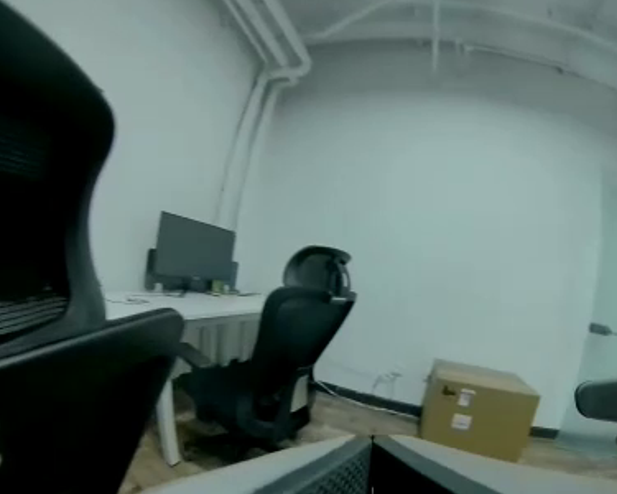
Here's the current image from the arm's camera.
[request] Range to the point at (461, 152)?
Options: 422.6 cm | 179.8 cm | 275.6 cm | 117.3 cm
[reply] 179.8 cm
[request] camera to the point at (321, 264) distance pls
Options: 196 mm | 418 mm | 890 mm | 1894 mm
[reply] 890 mm
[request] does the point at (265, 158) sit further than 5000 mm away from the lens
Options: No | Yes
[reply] No
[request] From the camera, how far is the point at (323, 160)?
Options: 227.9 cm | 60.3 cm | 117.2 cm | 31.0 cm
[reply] 227.9 cm
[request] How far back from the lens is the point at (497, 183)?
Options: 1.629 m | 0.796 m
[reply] 1.629 m
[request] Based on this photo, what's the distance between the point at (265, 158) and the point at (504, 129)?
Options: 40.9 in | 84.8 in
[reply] 84.8 in
